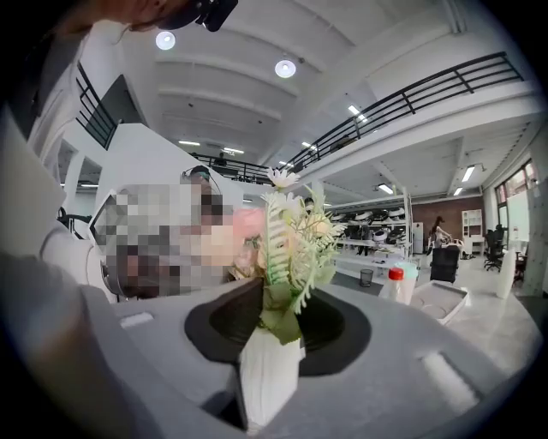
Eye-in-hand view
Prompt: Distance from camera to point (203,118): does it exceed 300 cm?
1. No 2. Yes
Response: 2

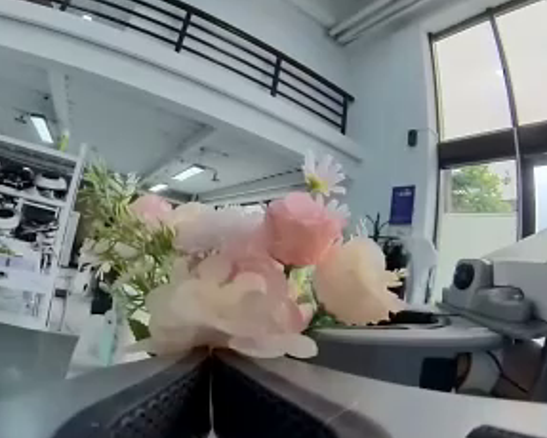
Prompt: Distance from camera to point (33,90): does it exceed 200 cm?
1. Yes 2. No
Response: 1

